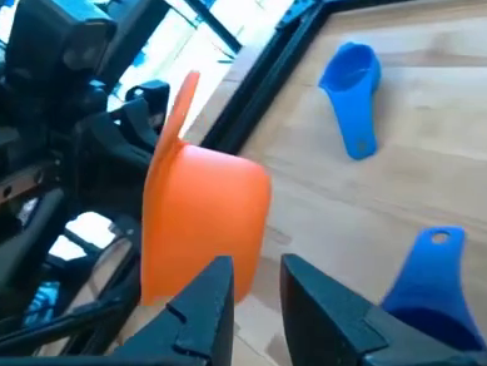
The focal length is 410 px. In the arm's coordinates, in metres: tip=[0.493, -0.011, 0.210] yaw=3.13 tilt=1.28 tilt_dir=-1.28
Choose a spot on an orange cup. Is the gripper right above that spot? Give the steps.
Orange cup: at (207, 187)
Where the gripper would land: below the image
Gap right in the image ≈ -0.030 m
Gap up in the image ≈ 0.062 m
Image right, in the arm's axes = (cos(yaw), sin(yaw)) = (cos(3.13), sin(3.13)) = (-1.000, 0.012)
Image up, in the arm's axes = (-sin(yaw), cos(yaw)) = (-0.012, -1.000)
Move = gap right × image right + gap up × image up = -0.030 × (-1.000, 0.012) + 0.062 × (-0.012, -1.000) = (0.029, -0.062) m
New position = tip + move = (0.493, -0.011) + (0.029, -0.062) = (0.522, -0.073) m
Length of the move = √(0.029² + (-0.062)²) = 0.068 m
Lined up (within 0.02 m)? 0.068 ≥ 0.02, so no
